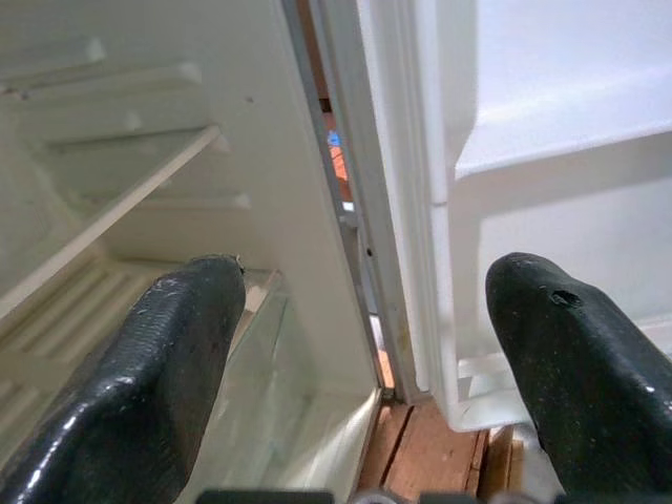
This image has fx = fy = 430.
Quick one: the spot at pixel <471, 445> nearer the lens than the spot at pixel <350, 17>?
no
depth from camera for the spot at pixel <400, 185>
Maybe 13.5in.
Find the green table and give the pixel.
The camera can't see the green table from here.
